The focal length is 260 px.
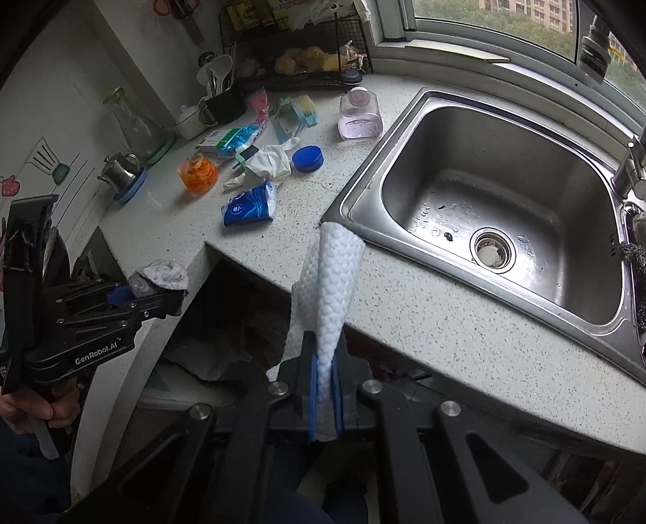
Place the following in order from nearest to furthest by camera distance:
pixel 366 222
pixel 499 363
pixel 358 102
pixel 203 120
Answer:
pixel 499 363, pixel 366 222, pixel 358 102, pixel 203 120

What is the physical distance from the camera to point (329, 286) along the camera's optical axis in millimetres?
111

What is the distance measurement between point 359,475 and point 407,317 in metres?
0.802

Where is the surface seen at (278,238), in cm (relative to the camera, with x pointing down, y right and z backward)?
(-2.8, -5.3, -30.2)

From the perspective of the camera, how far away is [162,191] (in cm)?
46.1

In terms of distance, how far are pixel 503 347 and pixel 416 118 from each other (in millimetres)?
373

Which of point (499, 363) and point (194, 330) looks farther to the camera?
point (194, 330)

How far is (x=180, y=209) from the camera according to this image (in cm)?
40.2

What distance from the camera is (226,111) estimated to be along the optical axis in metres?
0.495

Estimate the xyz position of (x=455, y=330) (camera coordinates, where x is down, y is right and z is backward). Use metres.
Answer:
(0.061, 0.120, -0.201)

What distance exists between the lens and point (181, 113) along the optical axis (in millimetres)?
538

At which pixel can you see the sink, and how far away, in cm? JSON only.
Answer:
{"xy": [503, 189], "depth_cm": 44.4}

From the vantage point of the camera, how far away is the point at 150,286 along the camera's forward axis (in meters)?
0.166

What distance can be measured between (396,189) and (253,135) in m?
0.279

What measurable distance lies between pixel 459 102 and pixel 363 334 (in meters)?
0.468

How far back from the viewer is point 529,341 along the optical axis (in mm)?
171

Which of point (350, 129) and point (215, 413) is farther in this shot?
point (350, 129)

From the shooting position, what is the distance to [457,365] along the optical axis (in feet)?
0.610
